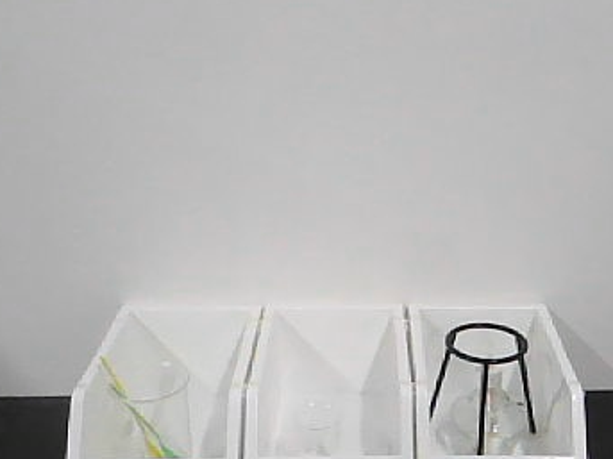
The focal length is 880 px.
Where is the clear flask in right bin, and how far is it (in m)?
(458, 425), 0.941 m
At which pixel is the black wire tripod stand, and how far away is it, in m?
(453, 350), 0.980 m
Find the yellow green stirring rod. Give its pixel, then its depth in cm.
(156, 442), 90.3 cm
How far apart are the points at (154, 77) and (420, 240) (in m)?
0.319
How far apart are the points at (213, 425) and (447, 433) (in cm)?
25.5
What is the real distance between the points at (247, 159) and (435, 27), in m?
0.231
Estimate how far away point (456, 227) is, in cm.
94.5
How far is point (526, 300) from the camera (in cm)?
97.3
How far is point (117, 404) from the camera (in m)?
0.860
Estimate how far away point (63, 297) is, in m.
0.973
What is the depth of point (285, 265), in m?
0.960
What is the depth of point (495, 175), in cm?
92.0
